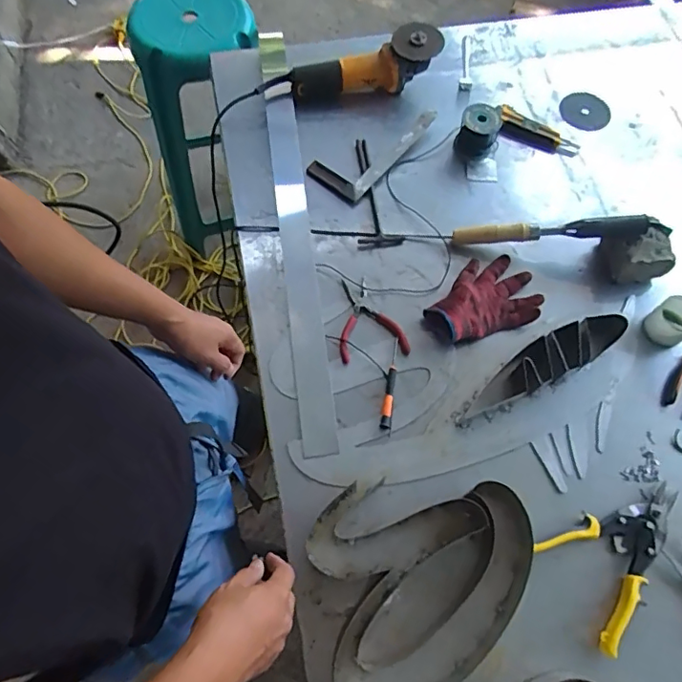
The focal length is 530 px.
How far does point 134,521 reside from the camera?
0.382 metres

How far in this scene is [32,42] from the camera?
209.4 cm

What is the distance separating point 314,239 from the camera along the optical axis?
0.918 m

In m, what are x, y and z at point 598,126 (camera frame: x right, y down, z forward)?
(0.504, -0.420, 1.040)

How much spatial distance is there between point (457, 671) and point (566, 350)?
458 millimetres

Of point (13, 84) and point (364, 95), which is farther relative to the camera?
point (13, 84)

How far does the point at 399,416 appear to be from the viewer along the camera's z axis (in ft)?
2.625

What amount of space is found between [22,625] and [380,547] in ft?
1.595

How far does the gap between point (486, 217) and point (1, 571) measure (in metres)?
0.836

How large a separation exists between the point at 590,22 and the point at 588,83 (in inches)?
5.97

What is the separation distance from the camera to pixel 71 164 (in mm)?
1925

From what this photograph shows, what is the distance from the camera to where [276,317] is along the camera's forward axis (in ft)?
2.726

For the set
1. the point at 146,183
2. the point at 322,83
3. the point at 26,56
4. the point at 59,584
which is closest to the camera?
the point at 59,584

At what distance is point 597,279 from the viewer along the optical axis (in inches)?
36.87

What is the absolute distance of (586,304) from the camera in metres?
0.914

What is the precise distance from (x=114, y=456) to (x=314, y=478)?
0.398 m

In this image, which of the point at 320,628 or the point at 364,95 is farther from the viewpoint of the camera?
the point at 364,95

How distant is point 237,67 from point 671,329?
0.917 meters

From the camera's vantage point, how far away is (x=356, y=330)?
2.752ft

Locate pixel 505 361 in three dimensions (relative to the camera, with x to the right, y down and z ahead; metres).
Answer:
(0.250, 0.031, 0.805)

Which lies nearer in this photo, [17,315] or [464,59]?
[17,315]

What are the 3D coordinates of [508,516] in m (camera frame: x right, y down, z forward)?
(0.222, 0.232, 0.703)

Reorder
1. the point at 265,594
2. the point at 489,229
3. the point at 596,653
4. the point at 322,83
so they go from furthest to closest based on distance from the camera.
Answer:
the point at 322,83 > the point at 489,229 > the point at 596,653 > the point at 265,594
